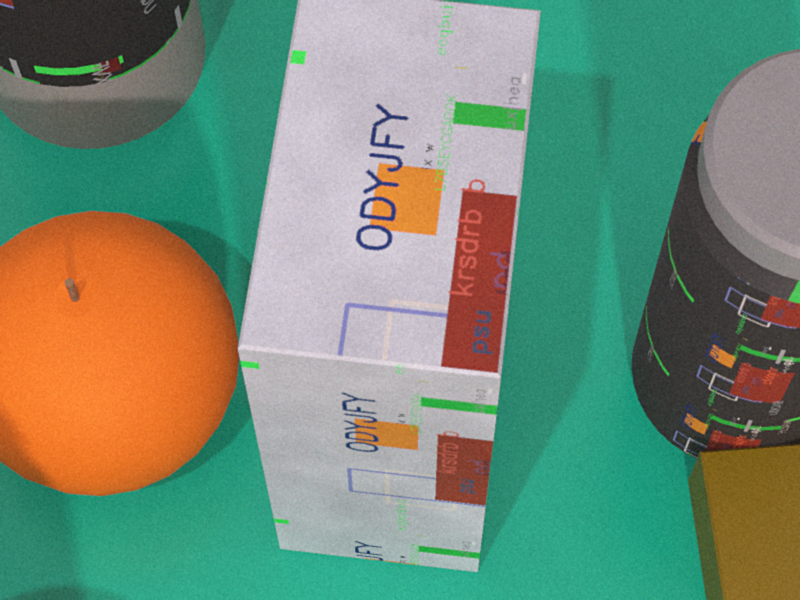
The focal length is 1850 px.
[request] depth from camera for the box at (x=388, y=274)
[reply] About 43.0 centimetres
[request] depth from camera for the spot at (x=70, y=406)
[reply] About 51.1 centimetres
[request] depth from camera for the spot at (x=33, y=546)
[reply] About 56.5 centimetres
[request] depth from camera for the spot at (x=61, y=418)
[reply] About 51.2 centimetres
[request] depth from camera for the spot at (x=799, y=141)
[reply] About 45.5 centimetres
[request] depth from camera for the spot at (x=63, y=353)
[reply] About 51.0 centimetres
